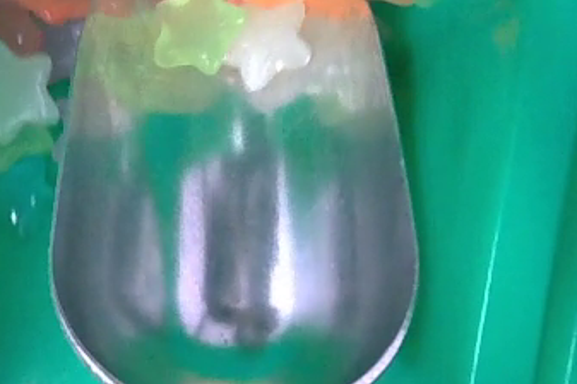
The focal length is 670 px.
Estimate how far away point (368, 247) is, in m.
0.11
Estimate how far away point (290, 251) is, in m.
0.11
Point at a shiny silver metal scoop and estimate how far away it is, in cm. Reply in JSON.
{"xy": [237, 246], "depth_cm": 10.9}
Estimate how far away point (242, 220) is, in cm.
11.1
